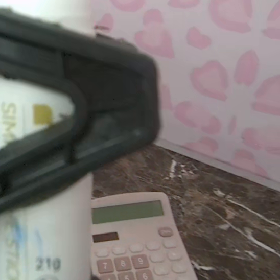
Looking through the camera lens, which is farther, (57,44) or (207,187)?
(207,187)

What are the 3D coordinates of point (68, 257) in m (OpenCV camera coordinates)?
(-0.016, 0.023, 0.077)

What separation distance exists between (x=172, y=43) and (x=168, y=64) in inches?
1.46

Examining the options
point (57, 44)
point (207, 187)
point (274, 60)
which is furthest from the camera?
point (207, 187)

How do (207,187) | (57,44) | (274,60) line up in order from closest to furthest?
(57,44)
(274,60)
(207,187)

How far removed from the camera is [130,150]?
0.065 m

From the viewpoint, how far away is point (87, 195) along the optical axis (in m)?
0.078

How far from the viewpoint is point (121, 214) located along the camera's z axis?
1.623 ft

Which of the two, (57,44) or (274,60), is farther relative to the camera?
(274,60)

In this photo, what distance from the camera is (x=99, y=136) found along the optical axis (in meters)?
0.064

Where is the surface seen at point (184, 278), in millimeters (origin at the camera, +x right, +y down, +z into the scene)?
(42, 146, 464)

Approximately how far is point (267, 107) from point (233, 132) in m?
0.066

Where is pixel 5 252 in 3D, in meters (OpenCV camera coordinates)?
(-0.029, 0.023, 0.073)

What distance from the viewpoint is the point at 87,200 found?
0.079 m

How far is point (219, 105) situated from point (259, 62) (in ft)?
0.302

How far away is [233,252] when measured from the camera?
20.64 inches

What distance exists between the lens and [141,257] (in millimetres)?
469

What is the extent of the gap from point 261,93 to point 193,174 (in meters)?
0.153

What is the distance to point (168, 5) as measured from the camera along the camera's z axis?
1.802 ft

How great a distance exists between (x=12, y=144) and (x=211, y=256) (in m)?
0.482

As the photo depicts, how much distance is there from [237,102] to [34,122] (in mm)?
561

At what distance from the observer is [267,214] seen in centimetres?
57.6
